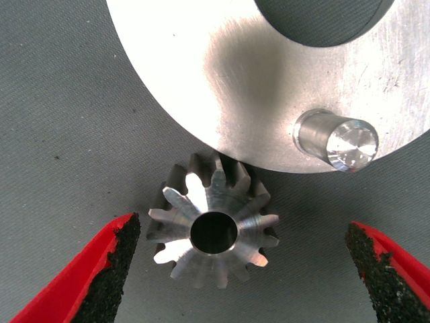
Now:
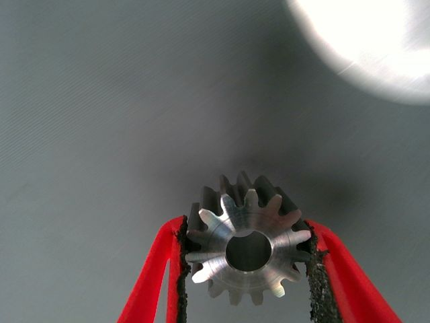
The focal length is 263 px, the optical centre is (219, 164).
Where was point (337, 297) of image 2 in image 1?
on the gripper
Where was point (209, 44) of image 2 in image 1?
[47, 107]
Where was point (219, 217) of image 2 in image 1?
moved
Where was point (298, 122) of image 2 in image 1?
hidden
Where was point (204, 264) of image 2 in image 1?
moved
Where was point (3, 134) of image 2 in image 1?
out of view
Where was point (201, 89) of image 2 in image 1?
[46, 160]
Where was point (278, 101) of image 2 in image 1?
[143, 172]
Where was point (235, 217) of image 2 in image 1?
moved
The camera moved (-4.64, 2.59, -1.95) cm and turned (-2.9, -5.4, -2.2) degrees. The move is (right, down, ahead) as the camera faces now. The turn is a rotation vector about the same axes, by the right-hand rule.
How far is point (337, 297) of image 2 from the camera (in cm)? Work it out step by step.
Match in image 1: it moves with the camera, so can't triangulate
Depth by eye ~ 6.7 cm
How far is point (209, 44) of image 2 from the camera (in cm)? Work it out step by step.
Match in image 1: (47, 107)
Lens distortion: small
Corrected for the turn = (47, 107) rotated by (2.9, 5.4, 2.2) degrees = (81, 91)
Shift in x = 81 - 209 = -128 px
Pixels from centre = 81 - 219 = -138 px
Depth = (focal length * move right - pixels from centre * move ahead) / shift = (263 * (-4.64) - (-138) * (-1.95)) / (-128) = (-1220.32 - 269.1) / (-128) = -1489.42 / (-128) = 11.6 cm
